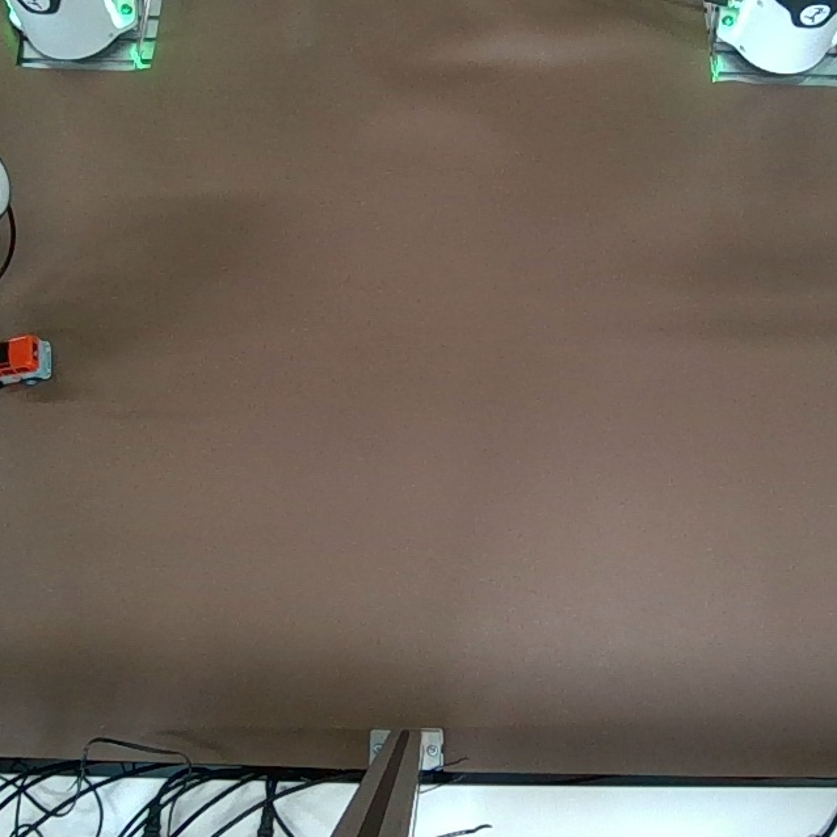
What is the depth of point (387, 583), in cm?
101.6
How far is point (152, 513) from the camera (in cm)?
104.4
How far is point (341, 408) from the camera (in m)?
1.088
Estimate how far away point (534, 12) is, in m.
1.246
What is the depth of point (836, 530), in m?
1.037
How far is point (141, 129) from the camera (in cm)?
121.3
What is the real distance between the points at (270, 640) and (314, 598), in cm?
6.8
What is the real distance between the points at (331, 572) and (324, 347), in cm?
28.7
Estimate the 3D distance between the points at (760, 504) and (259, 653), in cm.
62.7
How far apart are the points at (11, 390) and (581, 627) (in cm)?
76.5
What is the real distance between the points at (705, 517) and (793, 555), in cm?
11.1
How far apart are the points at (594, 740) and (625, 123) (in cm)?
81.4
